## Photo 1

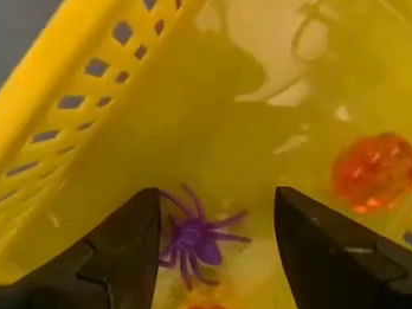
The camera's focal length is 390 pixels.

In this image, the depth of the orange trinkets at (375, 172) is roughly 106 mm.
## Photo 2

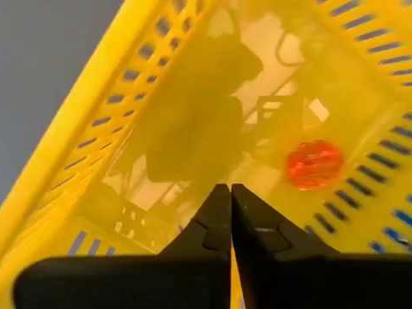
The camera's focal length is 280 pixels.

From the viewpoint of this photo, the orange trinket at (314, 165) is 119 mm away.
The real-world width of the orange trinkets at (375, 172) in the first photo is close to 23 mm.
